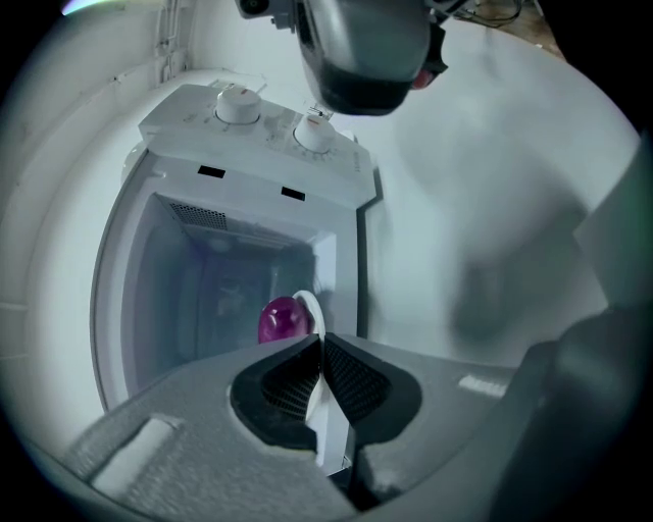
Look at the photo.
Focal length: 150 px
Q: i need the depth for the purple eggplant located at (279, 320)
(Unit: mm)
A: roughly 132 millimetres
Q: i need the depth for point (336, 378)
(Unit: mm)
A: roughly 90 millimetres
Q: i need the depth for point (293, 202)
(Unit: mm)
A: roughly 145 millimetres
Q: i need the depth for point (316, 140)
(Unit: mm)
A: roughly 123 millimetres
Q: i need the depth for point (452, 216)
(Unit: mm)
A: roughly 104 millimetres
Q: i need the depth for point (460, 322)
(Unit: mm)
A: roughly 90 millimetres
